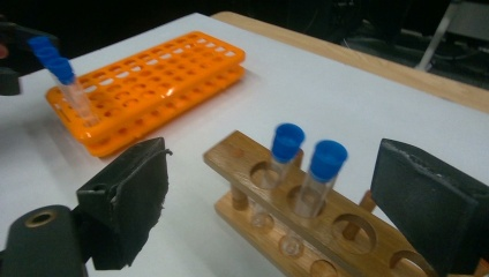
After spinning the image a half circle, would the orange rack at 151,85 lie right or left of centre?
right

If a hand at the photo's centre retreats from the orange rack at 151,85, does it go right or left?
right

